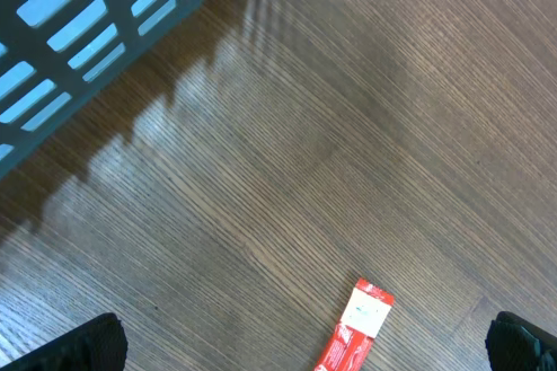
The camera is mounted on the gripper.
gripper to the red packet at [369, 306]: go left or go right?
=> right
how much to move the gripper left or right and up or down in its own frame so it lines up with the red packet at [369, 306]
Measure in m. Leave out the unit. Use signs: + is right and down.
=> [0.043, 0.104]
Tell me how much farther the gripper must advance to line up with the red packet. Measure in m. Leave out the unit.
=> 0.127
